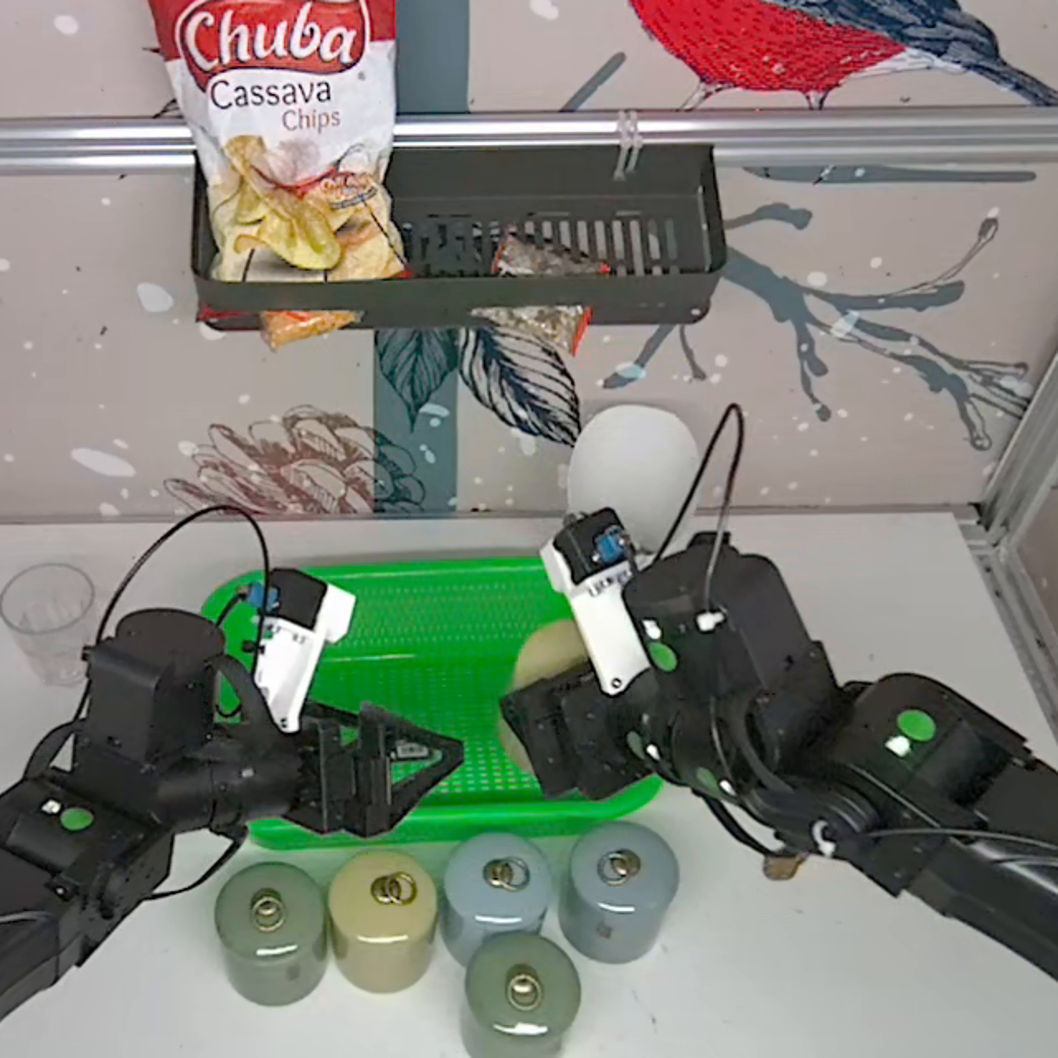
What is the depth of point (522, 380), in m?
1.178
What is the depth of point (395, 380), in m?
1.171
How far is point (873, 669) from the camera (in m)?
1.107
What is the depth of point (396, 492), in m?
1.264
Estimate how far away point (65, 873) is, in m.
0.560
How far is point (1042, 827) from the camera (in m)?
0.470
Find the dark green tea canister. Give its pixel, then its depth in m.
(271, 916), 0.847 m
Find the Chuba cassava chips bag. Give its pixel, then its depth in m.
(304, 185), 0.880 m
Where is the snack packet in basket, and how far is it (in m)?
(515, 256), 0.925 m
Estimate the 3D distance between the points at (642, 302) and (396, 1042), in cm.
59.3
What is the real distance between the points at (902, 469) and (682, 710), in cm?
80.7
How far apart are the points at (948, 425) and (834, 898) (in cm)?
53.5
